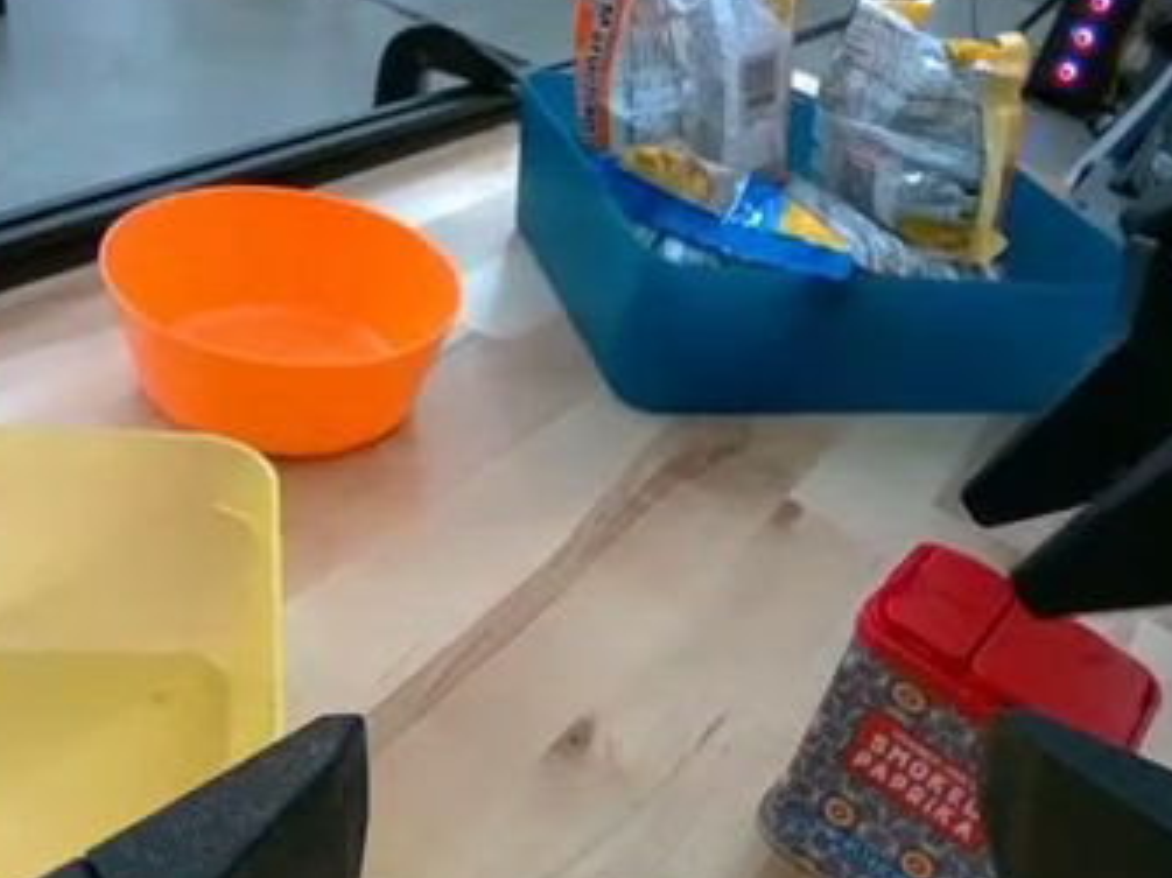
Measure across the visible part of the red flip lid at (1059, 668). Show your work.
Actual size ≈ 3.9 cm
Opposite edges: (989, 642), (1156, 706)
Size in the image = √((1156 − 989)² + (706 − 642)²) = 179 px
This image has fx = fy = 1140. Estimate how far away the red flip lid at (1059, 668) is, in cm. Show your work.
Distance from the camera = focal length × actual size ÷ size in the image = 1140 × 3.9 ÷ 179 = 24.8 cm
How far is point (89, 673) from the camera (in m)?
0.298
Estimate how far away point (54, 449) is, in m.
0.262
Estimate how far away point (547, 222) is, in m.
0.501
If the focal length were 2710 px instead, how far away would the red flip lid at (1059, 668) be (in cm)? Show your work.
Distance from the camera = focal length × actual size ÷ size in the image = 2710 × 3.9 ÷ 179 = 59.0 cm
